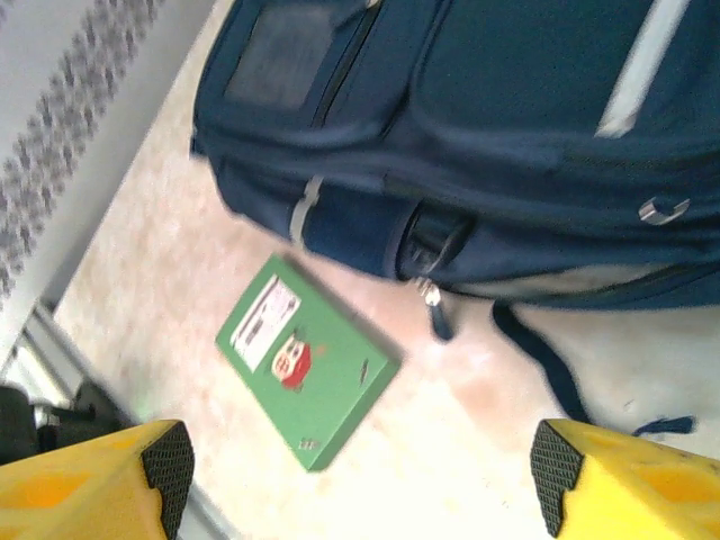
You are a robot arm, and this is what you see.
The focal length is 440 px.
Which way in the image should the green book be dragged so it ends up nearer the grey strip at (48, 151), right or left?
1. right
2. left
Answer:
2. left
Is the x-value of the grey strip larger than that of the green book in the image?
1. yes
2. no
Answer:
2. no
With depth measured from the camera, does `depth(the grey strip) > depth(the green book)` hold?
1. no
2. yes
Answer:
2. yes
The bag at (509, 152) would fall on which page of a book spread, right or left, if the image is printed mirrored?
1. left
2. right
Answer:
1. left
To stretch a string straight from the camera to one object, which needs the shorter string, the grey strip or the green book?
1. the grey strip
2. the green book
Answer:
2. the green book
